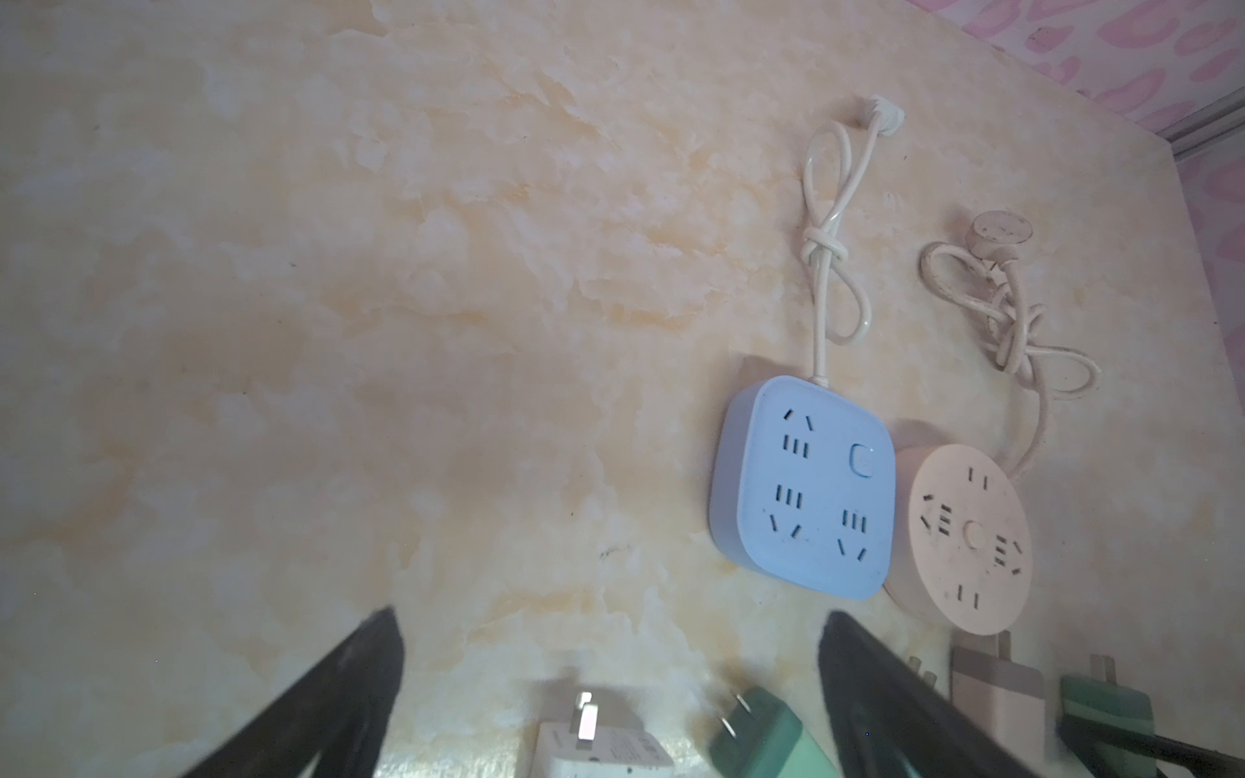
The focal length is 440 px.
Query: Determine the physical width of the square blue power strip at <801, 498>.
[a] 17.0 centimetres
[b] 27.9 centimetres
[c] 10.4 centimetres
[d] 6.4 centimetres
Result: c
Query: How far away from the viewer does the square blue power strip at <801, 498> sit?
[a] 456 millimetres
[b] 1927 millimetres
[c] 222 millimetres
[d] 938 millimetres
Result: c
